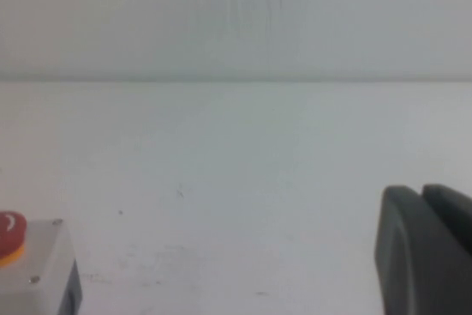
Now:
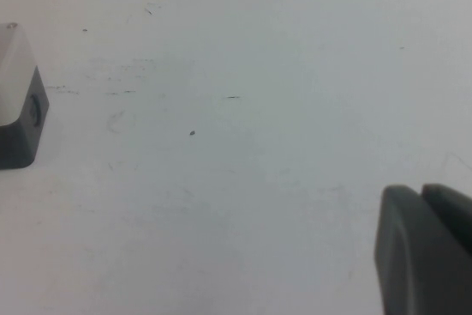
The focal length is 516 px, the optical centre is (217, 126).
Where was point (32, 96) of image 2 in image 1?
[69, 292]
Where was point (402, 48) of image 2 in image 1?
hidden
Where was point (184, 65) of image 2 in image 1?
[213, 254]
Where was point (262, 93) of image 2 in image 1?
[290, 288]
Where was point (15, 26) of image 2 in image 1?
[60, 222]
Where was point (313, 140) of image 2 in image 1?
out of view
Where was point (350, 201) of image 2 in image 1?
out of view
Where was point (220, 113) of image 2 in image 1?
[249, 310]
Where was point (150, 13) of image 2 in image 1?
[181, 196]
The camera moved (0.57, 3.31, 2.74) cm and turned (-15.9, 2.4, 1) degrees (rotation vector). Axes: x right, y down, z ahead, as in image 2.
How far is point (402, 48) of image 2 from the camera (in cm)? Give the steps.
Same point in image 1: hidden, so can't triangulate
Depth ≈ 40.8 cm
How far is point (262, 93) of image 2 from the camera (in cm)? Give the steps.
Same point in image 1: (290, 288)
Lens distortion: small
Corrected for the turn = (290, 288) rotated by (15.9, -2.4, -1) degrees = (267, 138)
Shift in y = 138 - 93 = 45 px
Pixels from centre = 138 - 126 = 12 px
Depth = (focal length × move down - pixels from centre × move ahead) / shift = (516 × 3.31 - 12 × 2.74) / 45 = (1707.96 - 32.88) / 45 = 1675.08 / 45 = 37.2 cm
